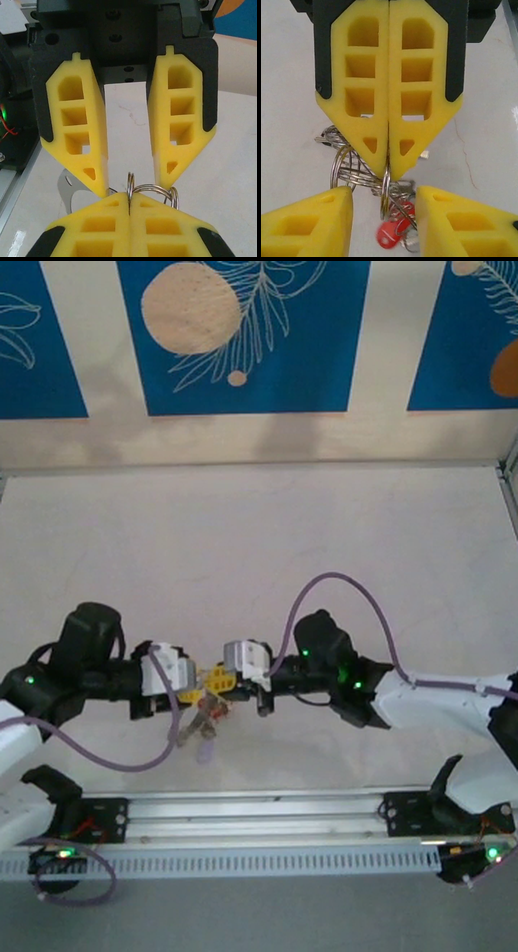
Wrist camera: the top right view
The gap between the jaw tips and the red-tagged key near (389, 236) is about 16.0 cm.
